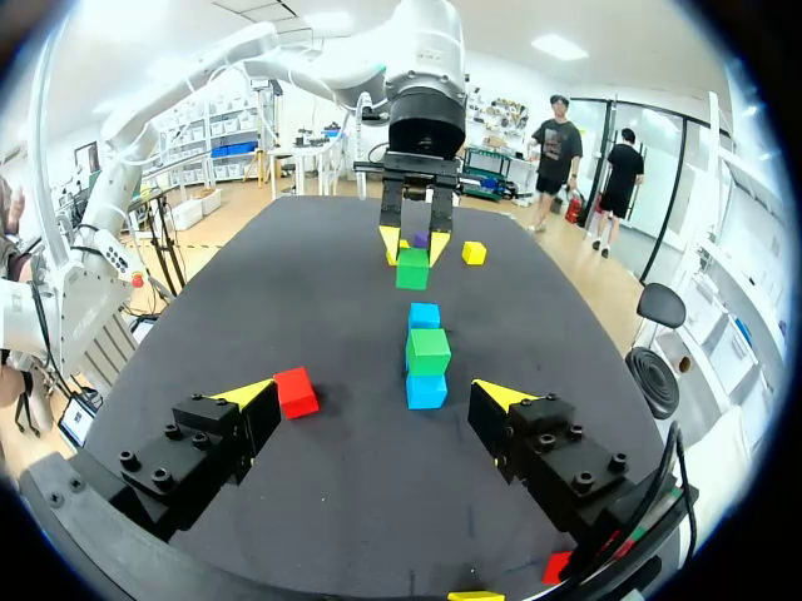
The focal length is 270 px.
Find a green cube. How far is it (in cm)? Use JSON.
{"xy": [427, 349], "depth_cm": 20.4}
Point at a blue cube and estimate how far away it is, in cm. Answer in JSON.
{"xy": [427, 391], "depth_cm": 20.8}
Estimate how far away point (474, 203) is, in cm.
342.1
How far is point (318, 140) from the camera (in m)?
2.24
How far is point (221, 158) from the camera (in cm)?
364.9
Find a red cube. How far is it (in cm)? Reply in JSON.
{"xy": [296, 393], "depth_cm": 19.2}
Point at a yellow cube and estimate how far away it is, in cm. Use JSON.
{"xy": [474, 253], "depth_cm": 43.3}
